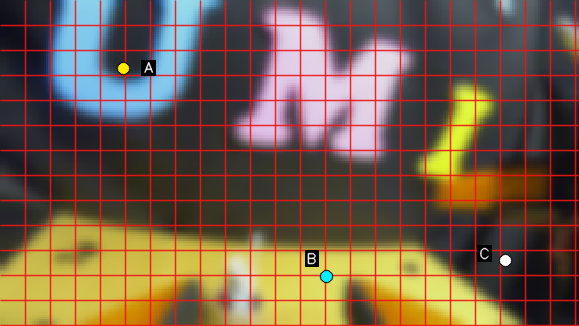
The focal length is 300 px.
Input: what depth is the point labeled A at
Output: 0.441 m
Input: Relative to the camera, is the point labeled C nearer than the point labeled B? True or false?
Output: false
